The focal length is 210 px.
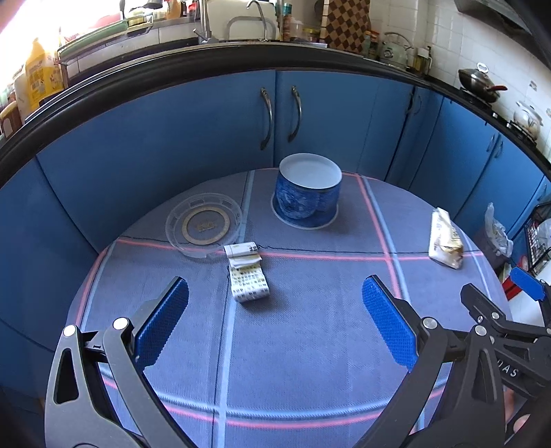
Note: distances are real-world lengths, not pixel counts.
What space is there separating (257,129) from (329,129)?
205 millimetres

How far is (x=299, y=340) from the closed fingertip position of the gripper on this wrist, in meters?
0.07

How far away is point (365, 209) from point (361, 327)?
0.16m

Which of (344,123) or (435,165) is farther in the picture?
(435,165)

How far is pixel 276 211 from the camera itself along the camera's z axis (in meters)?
0.25

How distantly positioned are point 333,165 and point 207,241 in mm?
167

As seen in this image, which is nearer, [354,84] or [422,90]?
[354,84]

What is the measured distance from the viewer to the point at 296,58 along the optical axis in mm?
283

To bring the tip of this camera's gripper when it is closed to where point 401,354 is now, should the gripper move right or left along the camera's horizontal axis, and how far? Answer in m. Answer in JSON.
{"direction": "right", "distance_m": 0.051}

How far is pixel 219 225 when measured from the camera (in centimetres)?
23.5

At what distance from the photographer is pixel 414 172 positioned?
1108 mm

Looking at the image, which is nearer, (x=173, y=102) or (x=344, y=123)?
(x=173, y=102)

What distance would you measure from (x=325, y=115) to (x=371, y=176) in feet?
1.62

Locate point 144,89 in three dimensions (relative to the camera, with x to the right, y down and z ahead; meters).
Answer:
(-0.156, -0.158, 0.181)

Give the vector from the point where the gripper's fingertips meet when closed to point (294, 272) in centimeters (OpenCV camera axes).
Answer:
(2.0, 1.4, 7.0)

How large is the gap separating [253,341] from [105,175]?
0.865 feet

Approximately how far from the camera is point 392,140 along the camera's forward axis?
0.75 meters

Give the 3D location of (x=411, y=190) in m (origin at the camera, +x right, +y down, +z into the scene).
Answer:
(0.898, -0.207, 1.187)

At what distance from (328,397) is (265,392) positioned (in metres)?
0.05

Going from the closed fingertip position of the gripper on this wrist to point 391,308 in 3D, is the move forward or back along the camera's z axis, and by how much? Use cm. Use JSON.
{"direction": "back", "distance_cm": 5.3}

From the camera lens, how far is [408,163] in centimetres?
111.8

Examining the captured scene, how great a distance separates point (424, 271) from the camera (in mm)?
200

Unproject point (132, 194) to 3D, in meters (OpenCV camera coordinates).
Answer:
(-0.201, -0.039, 0.251)

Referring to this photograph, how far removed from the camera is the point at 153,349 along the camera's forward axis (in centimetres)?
6.4

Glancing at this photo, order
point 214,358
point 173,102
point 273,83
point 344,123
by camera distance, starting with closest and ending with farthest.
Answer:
1. point 214,358
2. point 173,102
3. point 273,83
4. point 344,123

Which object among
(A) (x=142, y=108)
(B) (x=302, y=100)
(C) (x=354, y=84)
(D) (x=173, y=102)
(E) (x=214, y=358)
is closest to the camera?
(E) (x=214, y=358)

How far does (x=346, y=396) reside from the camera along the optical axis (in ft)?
0.40
